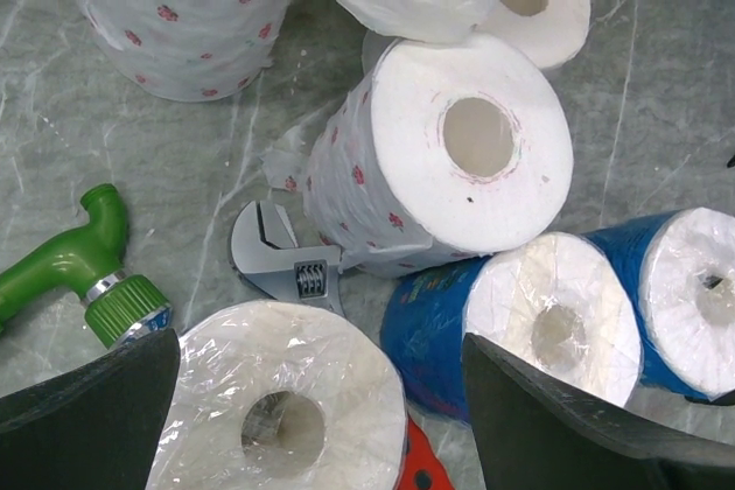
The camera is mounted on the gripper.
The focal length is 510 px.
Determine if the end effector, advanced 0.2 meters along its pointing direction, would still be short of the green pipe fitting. No.
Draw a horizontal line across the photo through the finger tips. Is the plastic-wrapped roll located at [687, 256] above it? Yes.
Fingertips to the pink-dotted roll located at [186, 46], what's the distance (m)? 0.181 meters.
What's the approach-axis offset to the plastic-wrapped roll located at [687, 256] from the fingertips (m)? 0.114 meters.
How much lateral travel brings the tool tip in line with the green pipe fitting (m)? Left 0.127 meters.
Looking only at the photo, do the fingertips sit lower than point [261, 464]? No.
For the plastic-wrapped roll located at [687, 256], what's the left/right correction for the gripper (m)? Right 0.205 meters.
